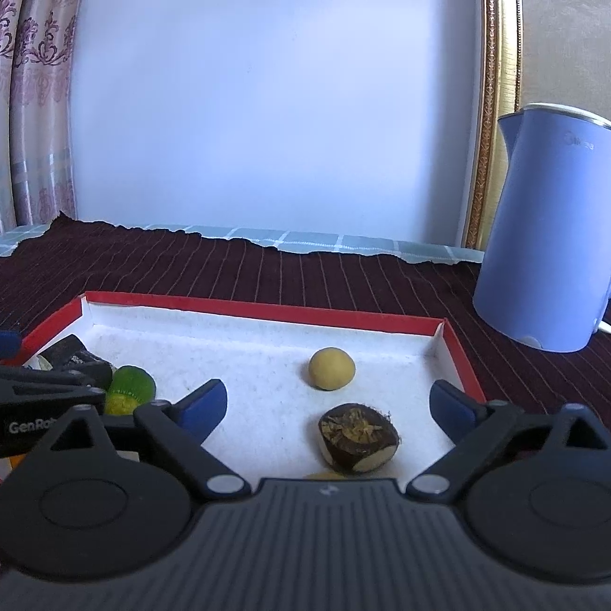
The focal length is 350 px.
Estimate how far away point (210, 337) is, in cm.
27.4
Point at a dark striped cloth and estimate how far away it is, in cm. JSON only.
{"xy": [104, 262], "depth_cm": 42.1}
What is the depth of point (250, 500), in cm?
5.2
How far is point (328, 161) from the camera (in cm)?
75.6
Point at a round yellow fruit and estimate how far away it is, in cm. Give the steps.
Position in the image: (331, 368)
Edge pixels: (308, 368), (355, 368)
Size in pixels = 355 - 308 = 47 px
Actual size ≈ 3.1 cm
Depth = focal length × actual size / size in pixels = 350 × 3.1 / 47 = 23.1 cm
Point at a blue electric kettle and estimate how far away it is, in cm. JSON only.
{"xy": [547, 281], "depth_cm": 28.1}
